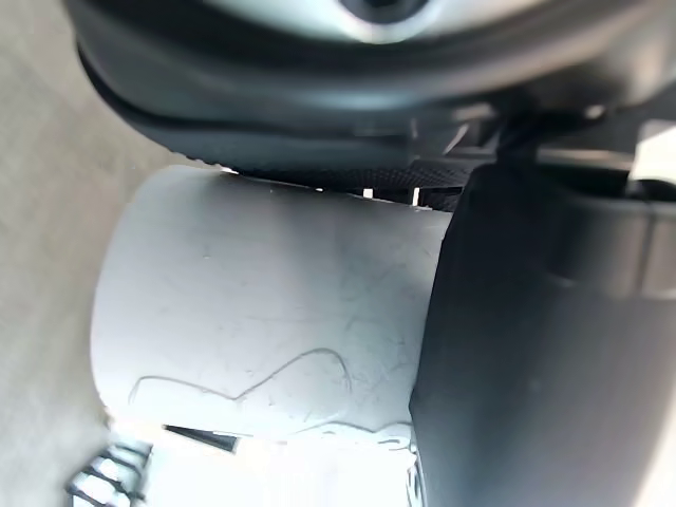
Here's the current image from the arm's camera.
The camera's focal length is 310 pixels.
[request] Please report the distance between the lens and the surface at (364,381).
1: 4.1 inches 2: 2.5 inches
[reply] 2
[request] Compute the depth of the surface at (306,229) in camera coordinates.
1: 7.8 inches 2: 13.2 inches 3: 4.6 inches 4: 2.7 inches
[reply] 4
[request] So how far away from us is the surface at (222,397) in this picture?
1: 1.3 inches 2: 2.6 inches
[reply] 2
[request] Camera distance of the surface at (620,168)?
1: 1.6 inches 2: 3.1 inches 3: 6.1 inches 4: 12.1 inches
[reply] 1
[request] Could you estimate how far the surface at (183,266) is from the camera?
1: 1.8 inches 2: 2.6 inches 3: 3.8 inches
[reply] 2
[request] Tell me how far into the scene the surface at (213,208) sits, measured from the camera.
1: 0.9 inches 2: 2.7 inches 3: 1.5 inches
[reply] 2
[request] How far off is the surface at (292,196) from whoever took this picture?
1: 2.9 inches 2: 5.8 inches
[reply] 1
